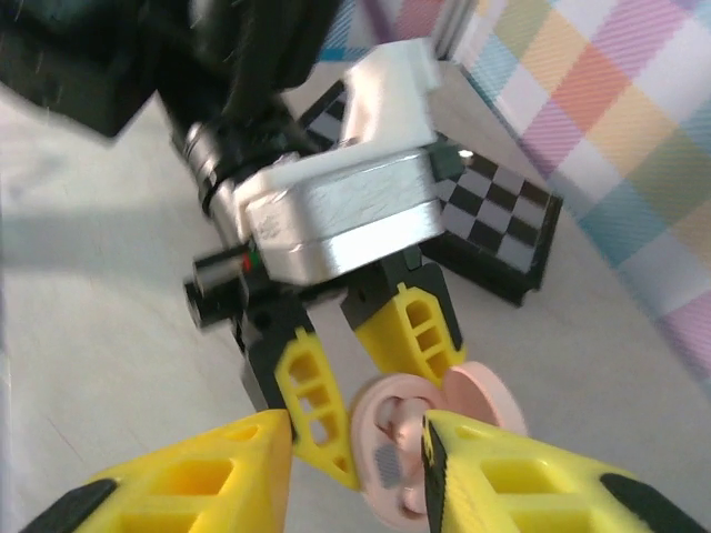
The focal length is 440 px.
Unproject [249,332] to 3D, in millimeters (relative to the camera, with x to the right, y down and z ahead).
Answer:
(-36, 23, 156)

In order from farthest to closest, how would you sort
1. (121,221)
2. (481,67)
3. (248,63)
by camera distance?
(481,67), (121,221), (248,63)

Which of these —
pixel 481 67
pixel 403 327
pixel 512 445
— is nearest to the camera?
pixel 512 445

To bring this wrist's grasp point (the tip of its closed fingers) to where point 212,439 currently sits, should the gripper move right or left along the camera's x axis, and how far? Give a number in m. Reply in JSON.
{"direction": "left", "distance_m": 0.026}

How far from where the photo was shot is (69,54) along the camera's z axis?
0.17 meters

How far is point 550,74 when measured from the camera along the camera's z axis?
0.66 meters

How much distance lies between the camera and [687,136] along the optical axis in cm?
51.8

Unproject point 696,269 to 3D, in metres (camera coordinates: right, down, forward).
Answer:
(0.429, 0.002, 0.536)

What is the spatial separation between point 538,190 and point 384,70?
542 mm

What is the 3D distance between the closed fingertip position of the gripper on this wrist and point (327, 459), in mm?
70

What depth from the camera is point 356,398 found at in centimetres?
16.5

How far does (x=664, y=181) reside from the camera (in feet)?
1.80

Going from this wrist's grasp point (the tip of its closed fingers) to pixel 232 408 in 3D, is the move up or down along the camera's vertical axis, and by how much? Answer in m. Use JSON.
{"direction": "down", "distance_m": 0.089}

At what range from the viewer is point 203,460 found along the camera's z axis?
0.229 feet

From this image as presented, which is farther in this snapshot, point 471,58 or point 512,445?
point 471,58

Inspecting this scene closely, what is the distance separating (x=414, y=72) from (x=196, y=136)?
0.11m

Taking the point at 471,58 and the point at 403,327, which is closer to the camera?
the point at 403,327

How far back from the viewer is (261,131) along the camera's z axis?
0.18 metres

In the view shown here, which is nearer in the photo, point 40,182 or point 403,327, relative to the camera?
point 403,327

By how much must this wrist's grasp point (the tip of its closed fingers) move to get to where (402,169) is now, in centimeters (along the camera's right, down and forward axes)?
(1.1, -5.9, 1.4)

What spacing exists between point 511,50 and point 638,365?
1.719 ft

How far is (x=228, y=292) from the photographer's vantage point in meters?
0.16

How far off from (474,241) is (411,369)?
363 mm

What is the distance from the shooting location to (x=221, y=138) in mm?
184

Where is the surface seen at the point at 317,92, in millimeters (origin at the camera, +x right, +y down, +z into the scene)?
(-50, -266, 661)

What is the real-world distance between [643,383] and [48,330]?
0.63m

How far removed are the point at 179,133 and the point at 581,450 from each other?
0.47 meters
